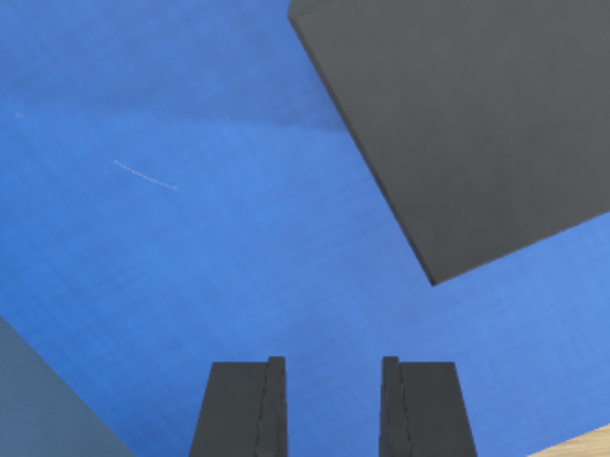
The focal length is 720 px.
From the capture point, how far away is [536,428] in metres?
0.170

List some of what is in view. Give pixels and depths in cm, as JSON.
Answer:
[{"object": "box", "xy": [571, 30], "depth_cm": 7.3}]

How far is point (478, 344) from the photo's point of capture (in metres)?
0.159

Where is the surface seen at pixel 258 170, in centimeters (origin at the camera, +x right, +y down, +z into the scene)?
(-0.9, -1.1, 14.0)

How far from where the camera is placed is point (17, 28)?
5.08 inches

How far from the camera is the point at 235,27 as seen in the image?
0.127 metres

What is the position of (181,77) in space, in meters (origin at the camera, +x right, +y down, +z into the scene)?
(-0.023, -0.028, 0.132)

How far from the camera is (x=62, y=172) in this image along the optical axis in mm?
142

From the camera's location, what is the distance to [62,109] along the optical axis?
13.6 cm

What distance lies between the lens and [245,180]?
14.1 centimetres

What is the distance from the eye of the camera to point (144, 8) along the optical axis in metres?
0.126
